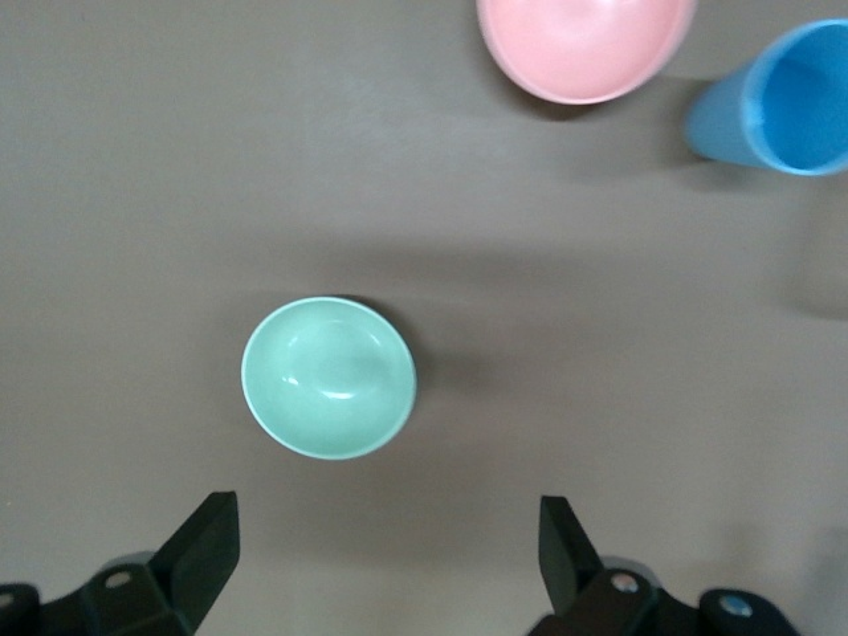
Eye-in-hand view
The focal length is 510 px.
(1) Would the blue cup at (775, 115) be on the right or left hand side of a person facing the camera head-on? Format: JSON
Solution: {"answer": "left"}
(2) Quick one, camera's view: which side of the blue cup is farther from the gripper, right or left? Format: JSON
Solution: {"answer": "right"}
